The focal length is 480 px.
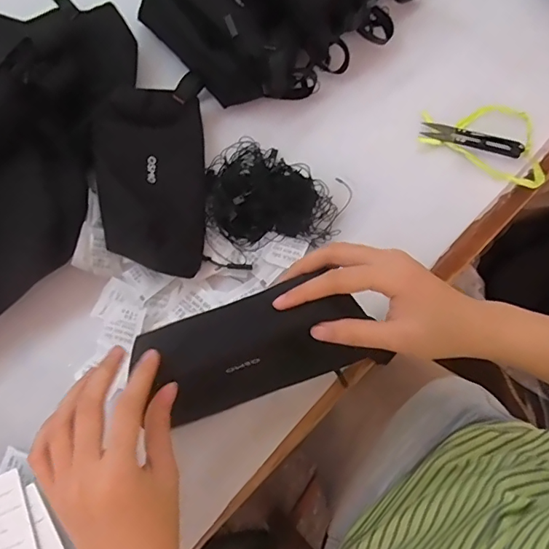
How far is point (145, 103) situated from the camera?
0.460m

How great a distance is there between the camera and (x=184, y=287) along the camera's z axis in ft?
1.443

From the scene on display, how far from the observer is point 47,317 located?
0.445 m

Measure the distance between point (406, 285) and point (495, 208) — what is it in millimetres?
216

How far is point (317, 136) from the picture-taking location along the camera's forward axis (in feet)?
1.770

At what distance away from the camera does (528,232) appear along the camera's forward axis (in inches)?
37.99

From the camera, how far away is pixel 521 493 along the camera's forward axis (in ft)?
1.155

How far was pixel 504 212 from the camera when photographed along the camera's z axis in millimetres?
486

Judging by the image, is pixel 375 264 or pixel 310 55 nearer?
pixel 375 264

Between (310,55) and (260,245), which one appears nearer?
(260,245)

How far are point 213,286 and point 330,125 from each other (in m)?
0.231

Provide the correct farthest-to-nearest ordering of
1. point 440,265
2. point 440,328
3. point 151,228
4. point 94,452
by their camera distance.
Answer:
point 440,265, point 151,228, point 440,328, point 94,452

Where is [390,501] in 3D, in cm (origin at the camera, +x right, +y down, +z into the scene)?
(10.3, 20.2, 42.7)

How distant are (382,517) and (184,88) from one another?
44.1 cm

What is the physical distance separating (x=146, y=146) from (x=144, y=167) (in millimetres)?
21

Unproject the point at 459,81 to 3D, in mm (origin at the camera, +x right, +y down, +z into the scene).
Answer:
(208, -217, 540)

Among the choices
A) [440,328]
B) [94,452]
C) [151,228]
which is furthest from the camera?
[151,228]

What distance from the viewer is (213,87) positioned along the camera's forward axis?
497 millimetres

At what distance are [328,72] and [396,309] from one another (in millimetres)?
302

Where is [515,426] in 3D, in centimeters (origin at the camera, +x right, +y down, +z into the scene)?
(23.0, 14.5, 46.1)

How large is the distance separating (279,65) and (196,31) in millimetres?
94

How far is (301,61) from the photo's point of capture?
0.517 metres

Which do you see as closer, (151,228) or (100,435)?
(100,435)
